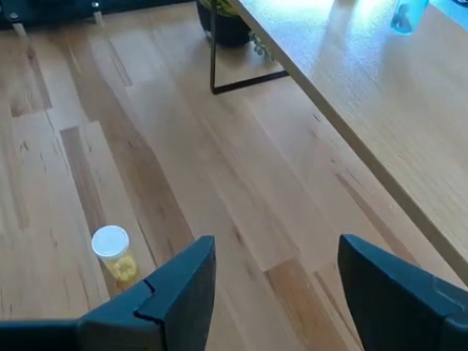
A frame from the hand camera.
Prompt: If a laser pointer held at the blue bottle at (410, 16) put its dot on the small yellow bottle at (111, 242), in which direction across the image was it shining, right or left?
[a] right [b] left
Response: [b]

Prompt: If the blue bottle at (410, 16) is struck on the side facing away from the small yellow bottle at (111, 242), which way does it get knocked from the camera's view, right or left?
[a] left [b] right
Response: [a]

